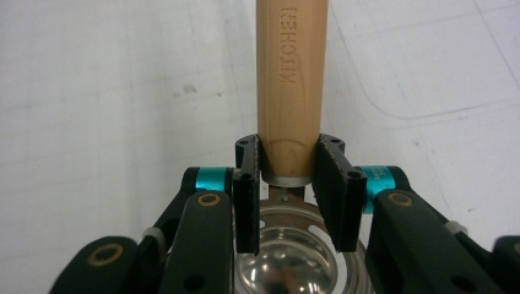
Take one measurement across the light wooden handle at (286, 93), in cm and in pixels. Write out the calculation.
Actual span ≈ 2.3 cm
Endpoints: (258, 93), (321, 93)
Span in the image = 321 - 258 = 63 px
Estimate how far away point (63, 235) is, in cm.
15.8
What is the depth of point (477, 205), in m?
0.150
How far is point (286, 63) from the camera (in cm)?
9.1
